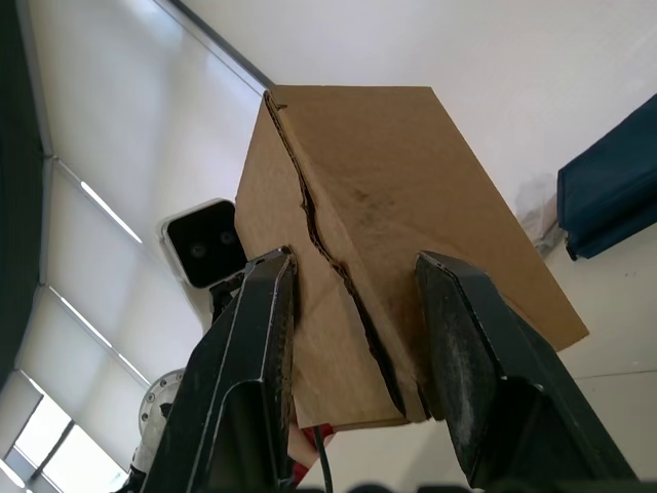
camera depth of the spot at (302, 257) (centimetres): 12
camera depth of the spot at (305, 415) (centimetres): 14
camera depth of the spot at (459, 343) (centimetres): 7
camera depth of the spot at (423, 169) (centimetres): 13
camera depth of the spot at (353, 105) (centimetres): 13
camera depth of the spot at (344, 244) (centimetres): 10
